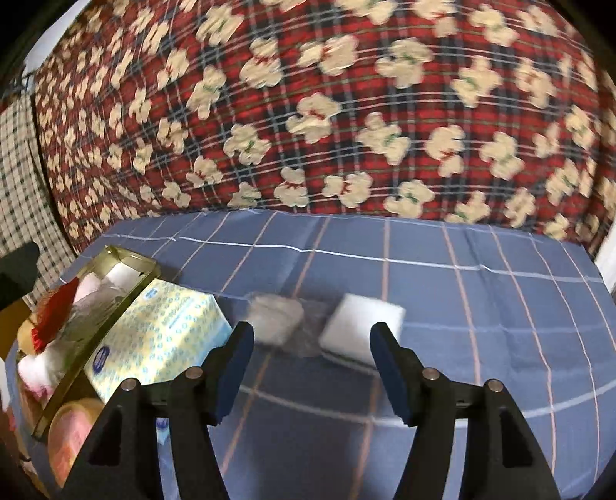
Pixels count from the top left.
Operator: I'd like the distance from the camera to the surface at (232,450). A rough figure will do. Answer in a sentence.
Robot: That's 5 inches.
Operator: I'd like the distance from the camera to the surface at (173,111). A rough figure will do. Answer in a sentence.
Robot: That's 11 inches.
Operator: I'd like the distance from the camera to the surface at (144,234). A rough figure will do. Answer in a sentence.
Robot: That's 16 inches.
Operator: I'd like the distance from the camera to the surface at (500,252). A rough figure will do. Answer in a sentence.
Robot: That's 10 inches.
